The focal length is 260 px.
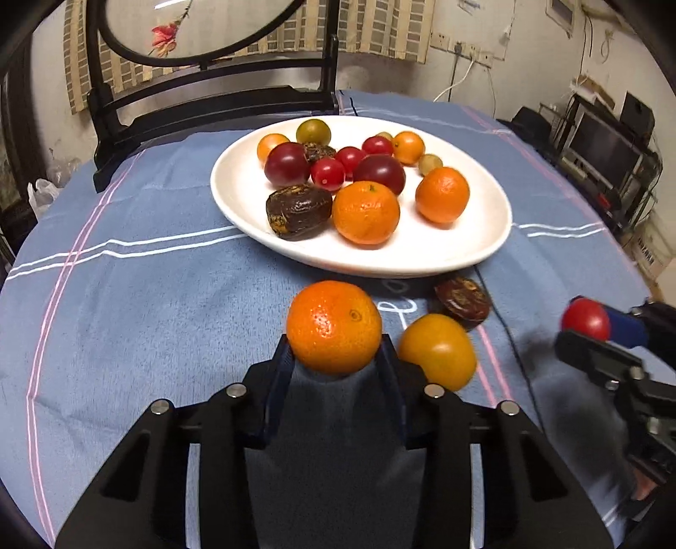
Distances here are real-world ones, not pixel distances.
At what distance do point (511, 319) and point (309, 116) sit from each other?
36.1 centimetres

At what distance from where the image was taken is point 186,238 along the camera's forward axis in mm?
176

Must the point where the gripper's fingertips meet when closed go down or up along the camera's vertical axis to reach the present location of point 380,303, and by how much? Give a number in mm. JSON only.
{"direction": "up", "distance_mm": 20}

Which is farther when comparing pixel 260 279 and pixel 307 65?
pixel 307 65

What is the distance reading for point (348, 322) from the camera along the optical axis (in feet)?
0.339

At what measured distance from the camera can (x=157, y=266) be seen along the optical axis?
157 millimetres

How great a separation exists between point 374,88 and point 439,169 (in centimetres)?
97.2

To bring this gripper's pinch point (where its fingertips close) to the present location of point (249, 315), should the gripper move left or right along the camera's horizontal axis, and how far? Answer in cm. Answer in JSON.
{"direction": "left", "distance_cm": 4.8}

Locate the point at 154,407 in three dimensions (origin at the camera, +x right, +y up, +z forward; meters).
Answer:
(-0.058, -0.042, 0.061)

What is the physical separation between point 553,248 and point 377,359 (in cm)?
24.3

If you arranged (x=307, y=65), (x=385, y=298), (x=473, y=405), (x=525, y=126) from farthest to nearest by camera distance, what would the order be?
(x=525, y=126) → (x=307, y=65) → (x=385, y=298) → (x=473, y=405)

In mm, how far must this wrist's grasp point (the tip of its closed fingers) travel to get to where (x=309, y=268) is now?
53

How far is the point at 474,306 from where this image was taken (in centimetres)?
13.0

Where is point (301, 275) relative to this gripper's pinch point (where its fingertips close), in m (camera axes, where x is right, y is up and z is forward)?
(-0.020, 0.036, 0.028)

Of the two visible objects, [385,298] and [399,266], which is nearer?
[399,266]

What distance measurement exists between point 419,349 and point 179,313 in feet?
0.445

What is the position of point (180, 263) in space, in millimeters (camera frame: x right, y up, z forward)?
(-109, 10, 161)

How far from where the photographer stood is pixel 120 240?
0.169 metres

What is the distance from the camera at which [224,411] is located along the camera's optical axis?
0.217 feet

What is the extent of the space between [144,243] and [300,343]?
166 mm

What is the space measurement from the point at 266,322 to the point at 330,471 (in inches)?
3.37

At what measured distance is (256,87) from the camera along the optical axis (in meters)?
0.762

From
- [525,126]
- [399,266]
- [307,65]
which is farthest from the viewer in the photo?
[525,126]

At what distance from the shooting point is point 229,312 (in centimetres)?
14.1

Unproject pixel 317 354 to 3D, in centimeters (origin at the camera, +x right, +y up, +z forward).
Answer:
(-0.7, -3.0, 10.0)

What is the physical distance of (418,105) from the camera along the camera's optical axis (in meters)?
0.462

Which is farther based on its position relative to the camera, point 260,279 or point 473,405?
point 260,279
